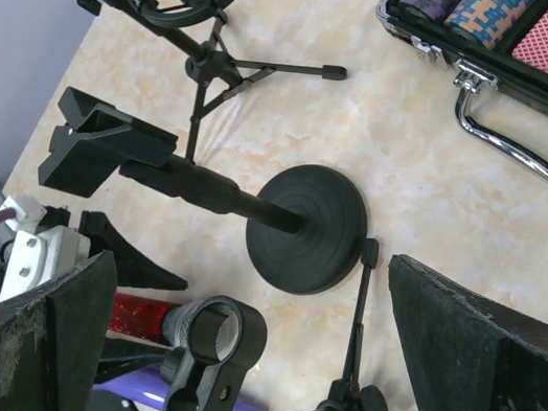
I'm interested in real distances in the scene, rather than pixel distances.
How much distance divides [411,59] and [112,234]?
0.931ft

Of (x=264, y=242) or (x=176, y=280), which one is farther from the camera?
(x=176, y=280)

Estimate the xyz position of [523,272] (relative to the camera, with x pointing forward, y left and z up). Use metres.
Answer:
(0.292, -0.160, -0.043)

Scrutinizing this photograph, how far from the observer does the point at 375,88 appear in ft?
1.260

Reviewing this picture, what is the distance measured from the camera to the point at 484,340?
8.8cm

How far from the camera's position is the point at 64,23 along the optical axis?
708 mm

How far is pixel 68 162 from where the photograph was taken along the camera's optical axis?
20.8cm

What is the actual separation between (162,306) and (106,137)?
25.4 cm

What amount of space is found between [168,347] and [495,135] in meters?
0.310

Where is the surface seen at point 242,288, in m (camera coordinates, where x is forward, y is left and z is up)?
(0.410, 0.029, -0.075)

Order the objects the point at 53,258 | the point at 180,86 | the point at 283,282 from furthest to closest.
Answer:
1. the point at 180,86
2. the point at 283,282
3. the point at 53,258

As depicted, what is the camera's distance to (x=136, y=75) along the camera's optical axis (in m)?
0.583

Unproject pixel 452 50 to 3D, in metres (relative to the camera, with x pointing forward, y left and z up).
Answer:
(0.313, -0.123, 0.107)

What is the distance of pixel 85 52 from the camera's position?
675mm

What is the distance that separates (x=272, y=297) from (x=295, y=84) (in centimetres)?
20.2

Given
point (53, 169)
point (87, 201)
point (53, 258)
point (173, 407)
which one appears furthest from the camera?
point (87, 201)

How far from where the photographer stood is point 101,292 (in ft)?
0.434

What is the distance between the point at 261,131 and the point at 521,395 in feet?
1.265

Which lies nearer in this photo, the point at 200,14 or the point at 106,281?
the point at 106,281

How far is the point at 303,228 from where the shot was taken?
0.370 metres

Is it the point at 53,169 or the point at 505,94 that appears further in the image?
the point at 505,94

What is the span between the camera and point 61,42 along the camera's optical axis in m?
0.718

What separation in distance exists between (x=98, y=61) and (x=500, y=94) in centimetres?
54.2
